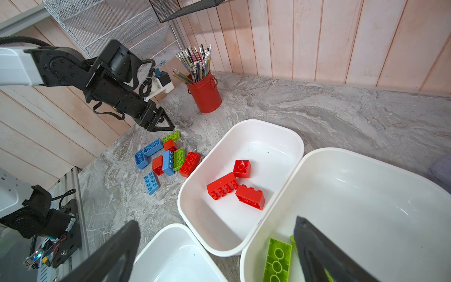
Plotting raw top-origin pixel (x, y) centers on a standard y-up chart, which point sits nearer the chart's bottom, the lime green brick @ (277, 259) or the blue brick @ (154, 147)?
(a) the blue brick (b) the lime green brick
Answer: (a) the blue brick
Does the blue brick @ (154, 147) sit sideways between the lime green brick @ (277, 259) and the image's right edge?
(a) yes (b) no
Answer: (b) no
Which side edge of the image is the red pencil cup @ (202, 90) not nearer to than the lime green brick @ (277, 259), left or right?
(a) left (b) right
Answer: (b) right
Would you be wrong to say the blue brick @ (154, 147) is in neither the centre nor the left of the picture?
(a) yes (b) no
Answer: (a) yes
